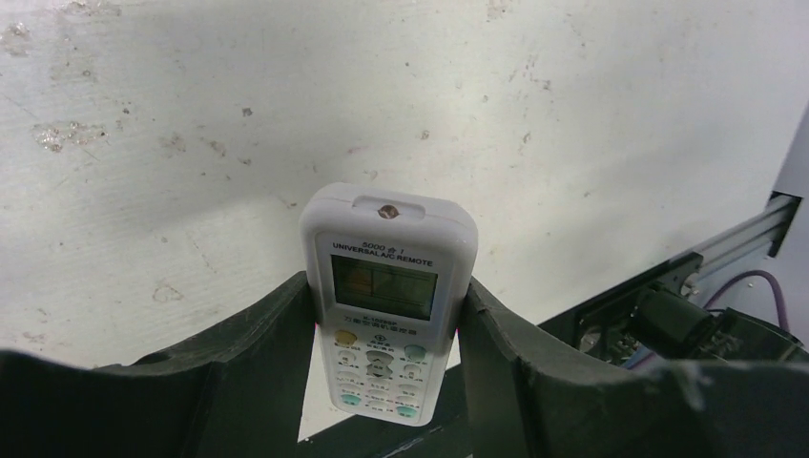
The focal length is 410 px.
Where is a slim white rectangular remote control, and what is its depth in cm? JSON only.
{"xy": [388, 240], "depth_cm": 10.7}
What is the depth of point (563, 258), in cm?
34.3
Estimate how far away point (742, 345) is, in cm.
33.4
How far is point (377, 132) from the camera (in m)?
0.215
